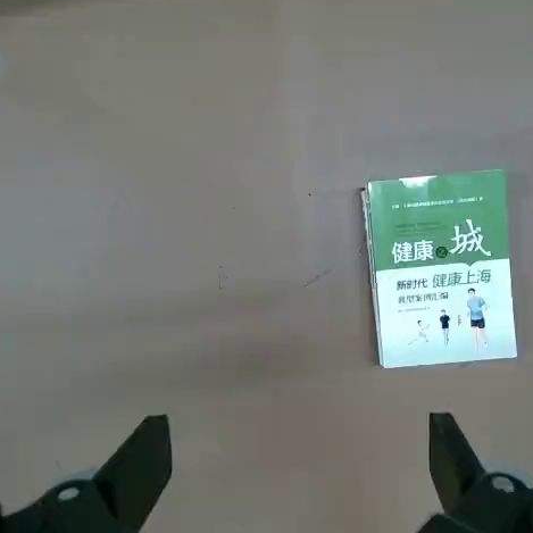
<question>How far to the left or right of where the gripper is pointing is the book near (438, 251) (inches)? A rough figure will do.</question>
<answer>6 right</answer>
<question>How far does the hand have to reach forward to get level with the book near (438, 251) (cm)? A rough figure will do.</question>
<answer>41</answer>
